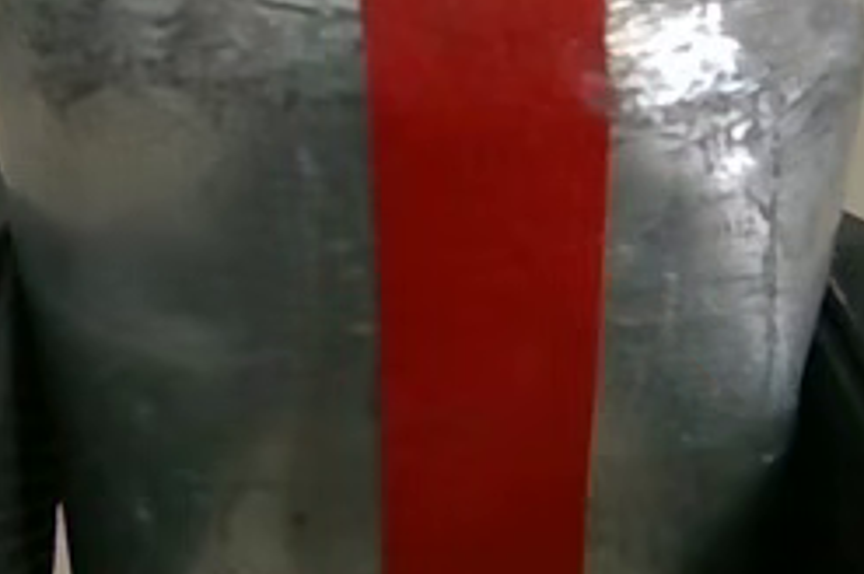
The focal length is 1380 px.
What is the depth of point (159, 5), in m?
0.062
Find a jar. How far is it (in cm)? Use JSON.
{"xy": [197, 246], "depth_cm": 6.3}
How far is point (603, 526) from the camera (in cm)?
6.6
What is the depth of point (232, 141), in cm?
6.1
